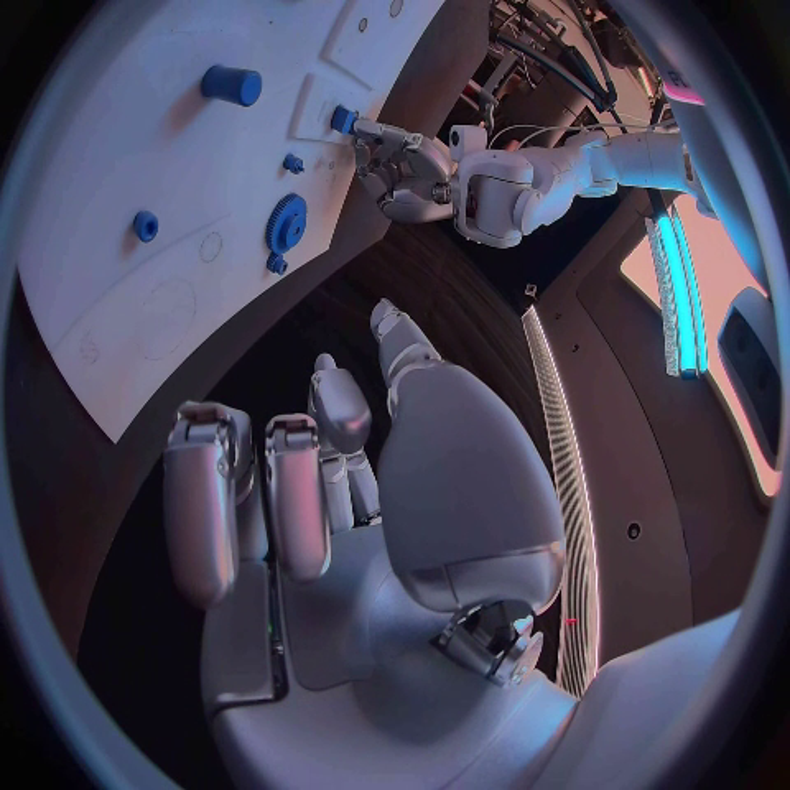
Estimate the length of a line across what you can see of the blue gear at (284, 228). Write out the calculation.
True size ≈ 5.5 cm
Edges: (274, 250), (300, 197)
Size in the image = √((300 - 274)² + (250 - 197)²) = 59 px
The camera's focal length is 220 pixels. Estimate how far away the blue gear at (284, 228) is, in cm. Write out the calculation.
Distance from the camera = focal length × true size / size in the image = 220 × 5.5 / 59 = 20.5 cm
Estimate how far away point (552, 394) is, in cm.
160.6
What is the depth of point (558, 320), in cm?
191.9
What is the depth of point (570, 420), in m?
1.352
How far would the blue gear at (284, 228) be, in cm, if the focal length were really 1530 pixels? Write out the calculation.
Distance from the camera = focal length × true size / size in the image = 1530 × 5.5 / 59 = 142.6 cm
